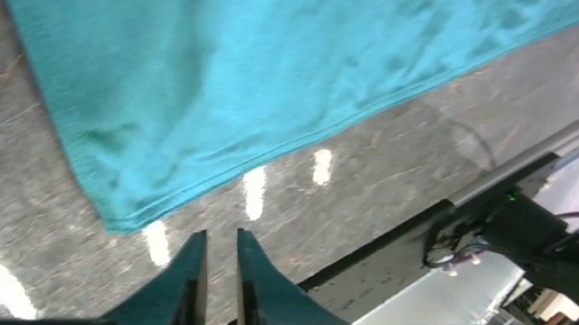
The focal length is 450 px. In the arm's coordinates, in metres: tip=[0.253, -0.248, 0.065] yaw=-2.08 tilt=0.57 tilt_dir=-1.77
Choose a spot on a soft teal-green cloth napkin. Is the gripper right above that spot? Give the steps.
Soft teal-green cloth napkin: at (203, 40)
Spot straight below the gripper: (150, 150)
Offset right in the image ≈ 0.026 m
Offset up in the image ≈ 0.041 m
Image right, in the arm's axes = (cos(yaw), sin(yaw)) = (cos(-2.08), sin(-2.08)) = (-0.487, -0.873)
Image up, in the arm's axes = (-sin(yaw), cos(yaw)) = (0.873, -0.487)
Move = offset right × image right + offset up × image up = 0.026 × (-0.487, -0.873) + 0.041 × (0.873, -0.487) = (0.023, -0.043) m
Target = tip + move = (0.253, -0.248) + (0.023, -0.043) = (0.276, -0.291) m
Length of the move = √(0.023² + (-0.043)²) = 0.049 m
Lined up (within 0.02 m)? 0.049 ≥ 0.02, so no
